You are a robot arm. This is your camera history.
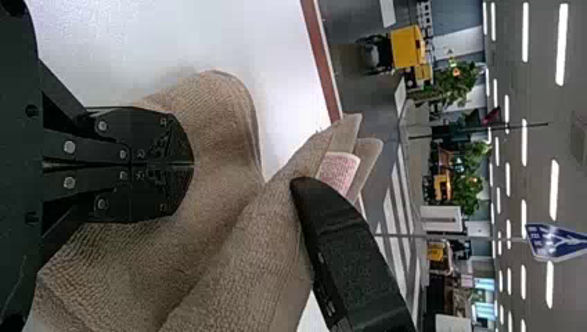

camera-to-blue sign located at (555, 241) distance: 2.57 metres
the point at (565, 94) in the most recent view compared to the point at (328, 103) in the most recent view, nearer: the point at (328, 103) in the most recent view
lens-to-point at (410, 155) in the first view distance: 7.13 metres
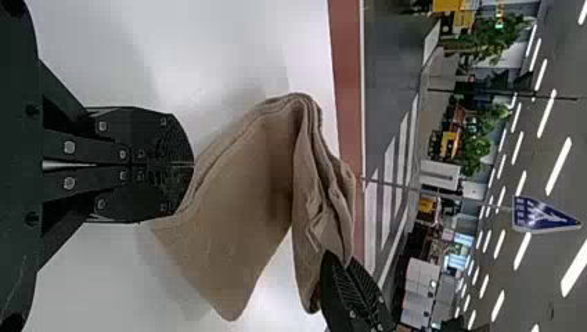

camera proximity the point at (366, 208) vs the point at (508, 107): the point at (366, 208)
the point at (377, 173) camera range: 4.44 metres
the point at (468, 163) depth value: 9.46 metres
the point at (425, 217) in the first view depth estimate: 7.32 metres
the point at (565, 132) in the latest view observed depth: 5.62 metres
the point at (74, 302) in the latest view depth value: 0.22 metres
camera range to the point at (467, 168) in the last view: 9.50 metres
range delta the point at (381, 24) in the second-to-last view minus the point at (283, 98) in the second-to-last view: 5.31 metres
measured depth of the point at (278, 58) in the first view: 0.36 metres
